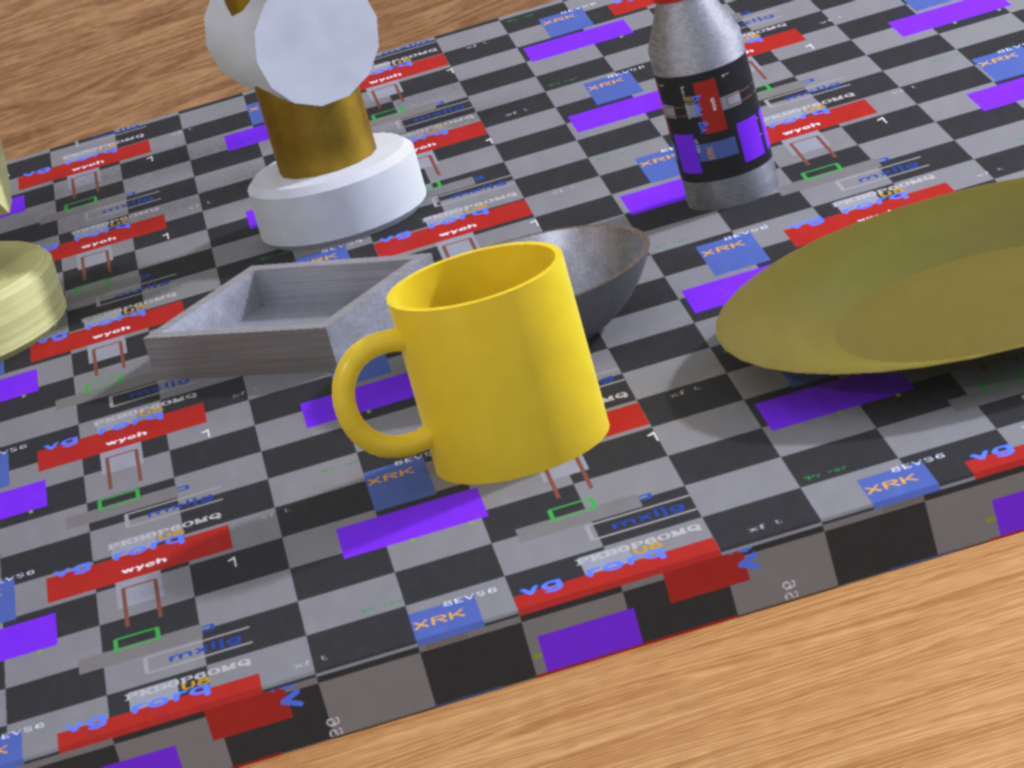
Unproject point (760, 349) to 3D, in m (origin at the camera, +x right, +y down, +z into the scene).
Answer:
(0.108, -0.015, 1.795)

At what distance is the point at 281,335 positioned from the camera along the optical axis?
6.540 ft

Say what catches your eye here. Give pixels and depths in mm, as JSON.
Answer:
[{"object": "tray", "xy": [281, 318], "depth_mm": 2081}]

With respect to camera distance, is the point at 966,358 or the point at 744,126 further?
the point at 744,126

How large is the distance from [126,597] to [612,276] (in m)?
0.285

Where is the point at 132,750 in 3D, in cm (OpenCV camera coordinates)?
(-14.9, 14.4, 162.0)

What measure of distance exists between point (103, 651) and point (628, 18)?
0.890 metres

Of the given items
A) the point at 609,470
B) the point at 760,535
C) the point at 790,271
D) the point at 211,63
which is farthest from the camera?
the point at 211,63

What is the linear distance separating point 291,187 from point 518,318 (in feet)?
1.511

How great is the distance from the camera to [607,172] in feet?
7.178

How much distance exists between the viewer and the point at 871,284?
1.873 meters

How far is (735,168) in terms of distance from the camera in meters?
2.061

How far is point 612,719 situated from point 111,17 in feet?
3.977

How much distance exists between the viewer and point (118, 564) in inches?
71.01

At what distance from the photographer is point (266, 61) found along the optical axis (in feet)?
7.077

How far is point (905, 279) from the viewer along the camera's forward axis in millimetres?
1874

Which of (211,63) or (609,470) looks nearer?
(609,470)

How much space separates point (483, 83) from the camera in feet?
8.007
